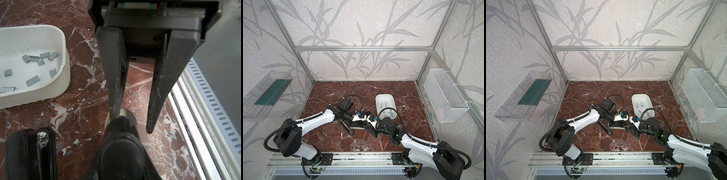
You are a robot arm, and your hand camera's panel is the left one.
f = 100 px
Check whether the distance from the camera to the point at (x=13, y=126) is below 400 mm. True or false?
true
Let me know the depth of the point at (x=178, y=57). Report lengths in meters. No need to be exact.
0.07 m
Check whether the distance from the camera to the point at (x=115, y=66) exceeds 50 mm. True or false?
true
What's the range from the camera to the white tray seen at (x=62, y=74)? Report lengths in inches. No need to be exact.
8 in
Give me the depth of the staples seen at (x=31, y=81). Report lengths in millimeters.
242 mm
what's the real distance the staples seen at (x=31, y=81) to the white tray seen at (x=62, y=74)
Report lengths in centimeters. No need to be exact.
10 cm
